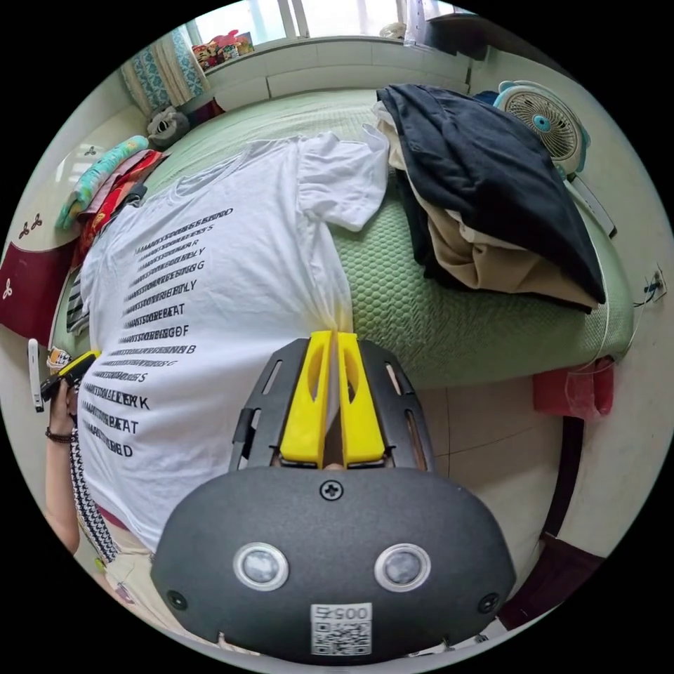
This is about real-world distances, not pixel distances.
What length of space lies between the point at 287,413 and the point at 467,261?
15.7 cm

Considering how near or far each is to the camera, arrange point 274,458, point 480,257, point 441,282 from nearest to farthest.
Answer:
point 274,458
point 480,257
point 441,282

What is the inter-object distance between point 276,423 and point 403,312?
0.497 ft

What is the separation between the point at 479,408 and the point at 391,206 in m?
0.75

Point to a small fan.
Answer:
[545, 123]

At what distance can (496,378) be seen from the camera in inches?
8.12

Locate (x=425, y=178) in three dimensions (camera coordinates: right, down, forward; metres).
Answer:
(0.066, -0.124, 0.112)

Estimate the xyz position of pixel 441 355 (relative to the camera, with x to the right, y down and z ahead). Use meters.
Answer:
(0.108, 0.015, 0.191)

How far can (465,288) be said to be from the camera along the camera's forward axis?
0.17 metres

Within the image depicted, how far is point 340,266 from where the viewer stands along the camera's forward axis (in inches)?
7.09

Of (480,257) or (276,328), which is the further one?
(276,328)

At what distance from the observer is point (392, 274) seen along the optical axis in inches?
7.13

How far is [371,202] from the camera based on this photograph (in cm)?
19.8

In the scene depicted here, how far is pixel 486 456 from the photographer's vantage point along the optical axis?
21.94 inches

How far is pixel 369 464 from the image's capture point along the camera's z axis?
0.06 meters

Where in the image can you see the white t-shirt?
[225,294]

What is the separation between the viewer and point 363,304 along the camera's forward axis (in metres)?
0.18

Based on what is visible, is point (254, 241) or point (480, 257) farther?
point (254, 241)

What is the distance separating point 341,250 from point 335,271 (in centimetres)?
3.0
